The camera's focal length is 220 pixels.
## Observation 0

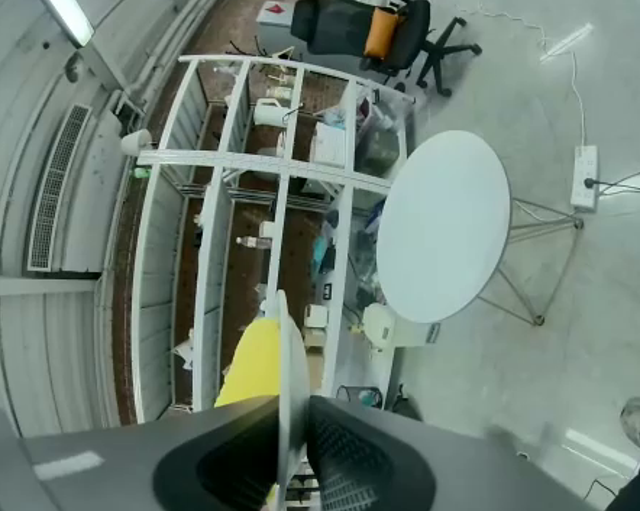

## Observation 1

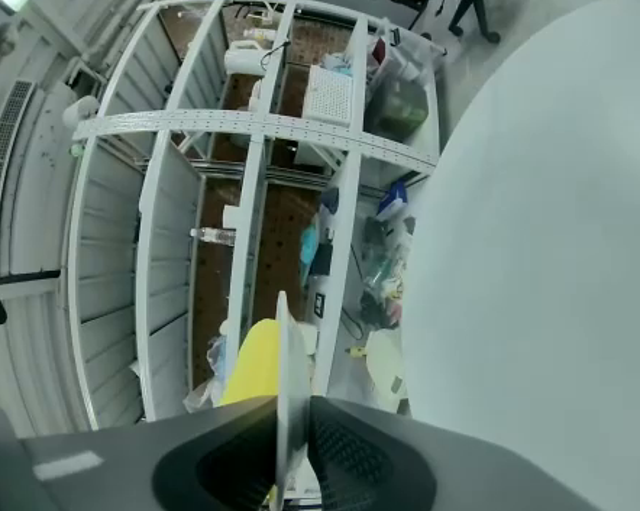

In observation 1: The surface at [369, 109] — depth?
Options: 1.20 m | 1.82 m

1.20 m

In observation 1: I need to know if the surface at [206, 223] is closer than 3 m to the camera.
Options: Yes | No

Yes

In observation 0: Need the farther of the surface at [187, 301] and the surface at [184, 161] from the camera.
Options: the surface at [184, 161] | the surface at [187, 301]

the surface at [187, 301]

